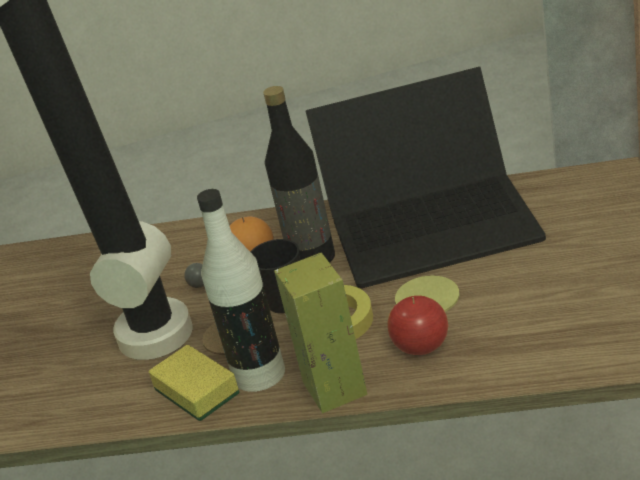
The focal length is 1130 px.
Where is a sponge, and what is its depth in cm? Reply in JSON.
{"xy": [194, 382], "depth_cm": 156.0}
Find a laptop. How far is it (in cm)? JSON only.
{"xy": [418, 178], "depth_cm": 189.3}
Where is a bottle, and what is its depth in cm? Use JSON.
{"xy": [295, 182], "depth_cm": 170.5}
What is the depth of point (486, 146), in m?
1.897
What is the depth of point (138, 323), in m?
1.672
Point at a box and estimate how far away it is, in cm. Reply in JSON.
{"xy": [321, 331], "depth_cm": 144.7}
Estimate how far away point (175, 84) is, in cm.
386.9
